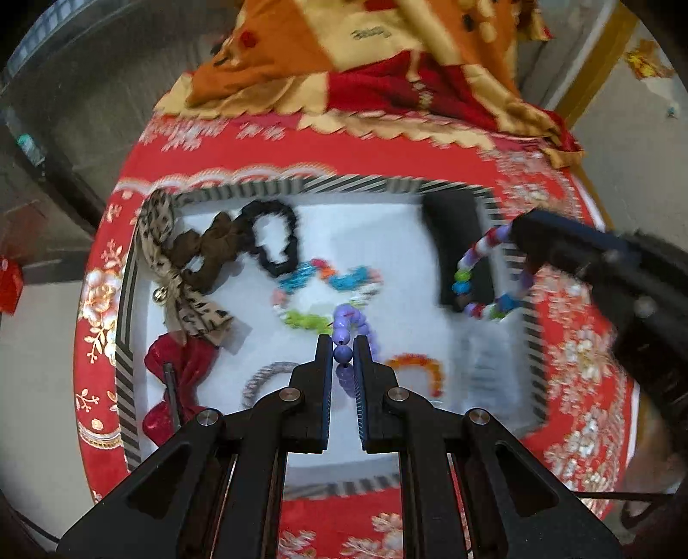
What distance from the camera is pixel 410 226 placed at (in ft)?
0.763

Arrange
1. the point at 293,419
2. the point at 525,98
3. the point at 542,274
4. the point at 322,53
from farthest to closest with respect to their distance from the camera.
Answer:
the point at 525,98
the point at 322,53
the point at 542,274
the point at 293,419

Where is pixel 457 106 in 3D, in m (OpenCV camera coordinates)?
(0.175, -0.262, 0.307)

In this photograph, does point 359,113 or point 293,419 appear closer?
point 293,419

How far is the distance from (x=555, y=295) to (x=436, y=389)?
19.6cm

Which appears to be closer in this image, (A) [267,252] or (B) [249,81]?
(A) [267,252]

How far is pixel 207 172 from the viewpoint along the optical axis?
0.240 metres

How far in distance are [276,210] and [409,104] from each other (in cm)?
24.9

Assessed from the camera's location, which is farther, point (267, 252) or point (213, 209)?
point (213, 209)

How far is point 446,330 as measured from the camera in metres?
0.202

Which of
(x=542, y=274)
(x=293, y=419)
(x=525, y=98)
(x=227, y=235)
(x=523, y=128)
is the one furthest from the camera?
(x=525, y=98)

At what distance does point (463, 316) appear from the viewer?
20.8 cm

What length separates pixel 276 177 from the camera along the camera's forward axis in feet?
0.798

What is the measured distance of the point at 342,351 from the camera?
0.127 meters

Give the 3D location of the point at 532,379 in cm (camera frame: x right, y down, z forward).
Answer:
(16.4, 8.4, 17.2)

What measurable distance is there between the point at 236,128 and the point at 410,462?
1.140 feet

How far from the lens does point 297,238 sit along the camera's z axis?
208 mm

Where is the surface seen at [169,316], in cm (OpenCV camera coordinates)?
(-12.8, 2.7, 16.8)

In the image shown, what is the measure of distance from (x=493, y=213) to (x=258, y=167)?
240 millimetres

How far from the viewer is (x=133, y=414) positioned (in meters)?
0.134

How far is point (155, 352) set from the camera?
158mm

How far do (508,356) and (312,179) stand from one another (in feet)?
0.666

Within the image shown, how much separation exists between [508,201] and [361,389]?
30.9 centimetres
